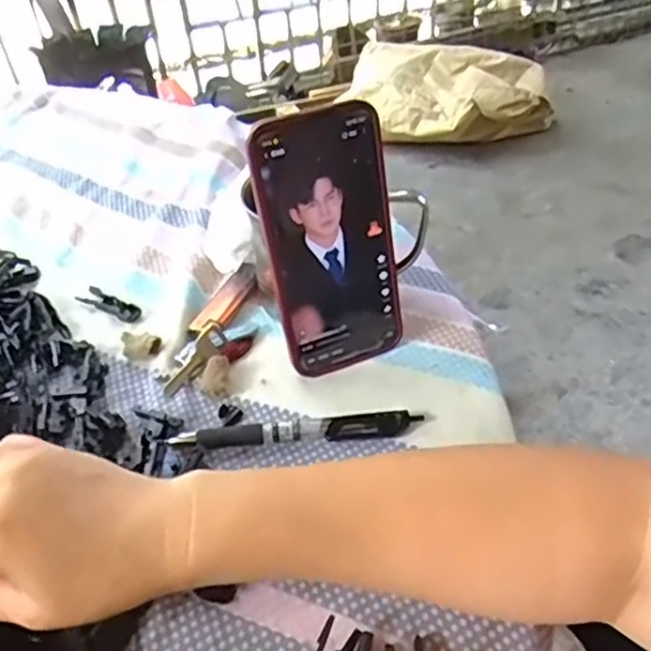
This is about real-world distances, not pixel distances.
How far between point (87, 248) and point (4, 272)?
0.07 m

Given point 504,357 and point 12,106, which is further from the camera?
point 504,357

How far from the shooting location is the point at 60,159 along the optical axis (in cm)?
69.5

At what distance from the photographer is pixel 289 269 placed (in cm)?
40.3

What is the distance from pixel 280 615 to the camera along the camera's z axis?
0.32 metres

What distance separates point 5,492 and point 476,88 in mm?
2186

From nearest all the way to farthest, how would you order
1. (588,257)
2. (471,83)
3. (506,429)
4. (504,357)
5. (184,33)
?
(506,429) < (504,357) < (588,257) < (471,83) < (184,33)

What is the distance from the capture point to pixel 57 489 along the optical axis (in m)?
0.28

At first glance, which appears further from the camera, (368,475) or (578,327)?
(578,327)

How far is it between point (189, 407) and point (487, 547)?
0.21 metres

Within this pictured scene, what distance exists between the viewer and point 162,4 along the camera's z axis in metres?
2.59

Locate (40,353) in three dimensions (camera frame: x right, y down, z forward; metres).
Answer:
(-0.191, 0.019, 0.462)

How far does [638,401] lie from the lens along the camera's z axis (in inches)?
57.98

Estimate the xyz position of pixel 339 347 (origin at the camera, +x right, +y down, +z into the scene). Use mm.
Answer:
(9, 14, 439)

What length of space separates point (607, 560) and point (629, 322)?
4.970ft

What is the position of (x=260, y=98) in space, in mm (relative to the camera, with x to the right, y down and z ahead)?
(-263, -919, 2779)

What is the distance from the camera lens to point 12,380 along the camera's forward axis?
1.432 feet

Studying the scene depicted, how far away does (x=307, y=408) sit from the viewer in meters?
0.42

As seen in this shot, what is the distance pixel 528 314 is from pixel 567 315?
95mm

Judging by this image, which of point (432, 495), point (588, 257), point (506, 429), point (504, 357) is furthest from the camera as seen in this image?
point (588, 257)

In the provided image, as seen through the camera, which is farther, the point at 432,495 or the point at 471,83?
the point at 471,83

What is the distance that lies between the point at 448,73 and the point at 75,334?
2.19 m

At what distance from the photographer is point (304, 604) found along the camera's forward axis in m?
0.33
